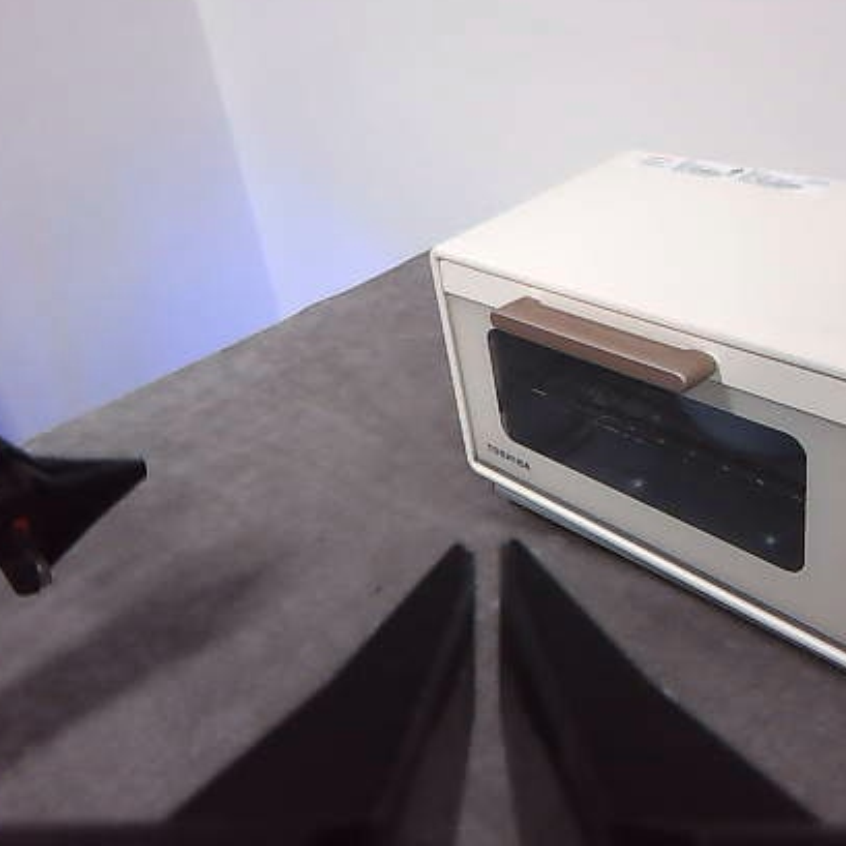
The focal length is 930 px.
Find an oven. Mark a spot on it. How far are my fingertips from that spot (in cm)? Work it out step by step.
Where the fingertips would meet: at (489, 570), depth: about 12.3 cm
Oven: at (774, 410), depth: about 44.7 cm
Forward = object depth - fingertip depth = 44.7 - 12.3 = 32.4 cm
Right of the fingertips: about 13.9 cm
Down from the fingertips: about 0.1 cm
Straight-line distance = sqrt(forward^2 + right^2 + down^2) = sqrt(32.4^2 + 13.9^2 + 0.1^2) = 35.3 cm
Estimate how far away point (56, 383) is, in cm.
147.3
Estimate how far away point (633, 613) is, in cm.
57.0
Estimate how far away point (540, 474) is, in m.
0.62
